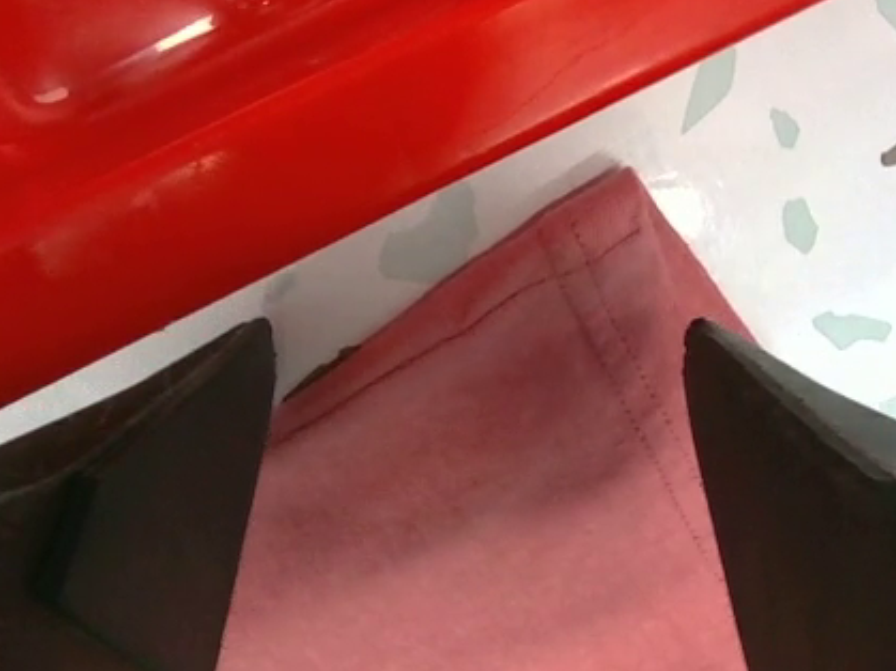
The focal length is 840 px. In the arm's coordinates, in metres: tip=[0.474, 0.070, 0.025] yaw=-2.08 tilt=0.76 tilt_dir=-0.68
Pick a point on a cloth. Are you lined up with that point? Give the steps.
Cloth: at (480, 563)
Spot straight below the gripper: (469, 332)
Gap right in the picture ≈ 0.003 m
Gap up in the picture ≈ -0.049 m
Picture right, in the arm's axes = (cos(yaw), sin(yaw)) = (cos(-2.08), sin(-2.08)) = (-0.487, -0.873)
Picture up, in the arm's axes = (-sin(yaw), cos(yaw)) = (0.873, -0.487)
Move = gap right × picture right + gap up × picture up = 0.003 × (-0.487, -0.873) + (-0.049) × (0.873, -0.487) = (-0.044, 0.021) m
New position = tip + move = (0.474, 0.070) + (-0.044, 0.021) = (0.430, 0.091) m
Length of the move = √((-0.044)² + 0.021²) = 0.049 m
Lined up (within 0.02 m)? 0.049 ≥ 0.02, so no
